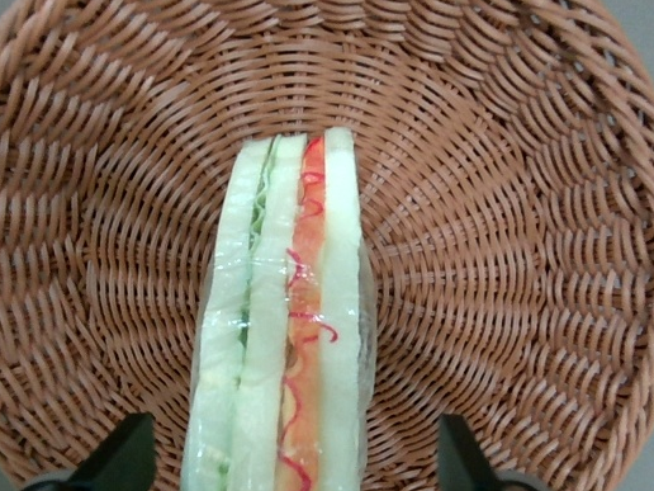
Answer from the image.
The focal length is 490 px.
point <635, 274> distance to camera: 18.6 cm
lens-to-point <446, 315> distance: 22.6 cm
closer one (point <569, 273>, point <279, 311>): point <279, 311>
